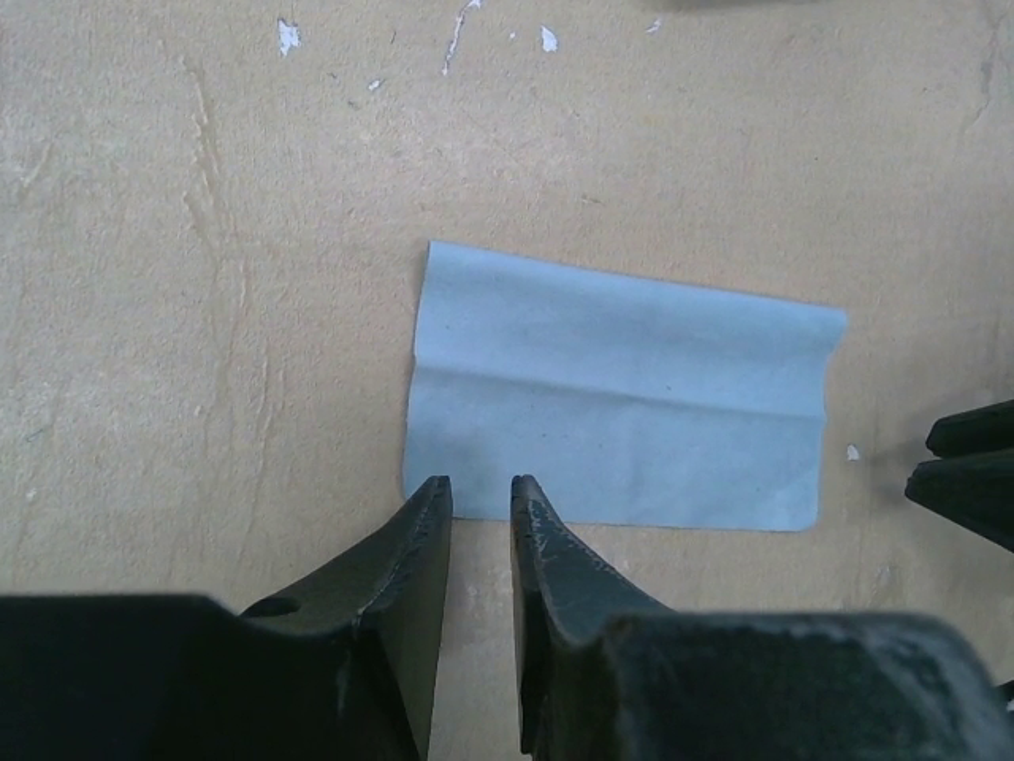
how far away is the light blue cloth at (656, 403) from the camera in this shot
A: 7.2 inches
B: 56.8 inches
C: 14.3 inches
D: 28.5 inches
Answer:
A
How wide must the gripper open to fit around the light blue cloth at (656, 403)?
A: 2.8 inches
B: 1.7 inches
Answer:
A
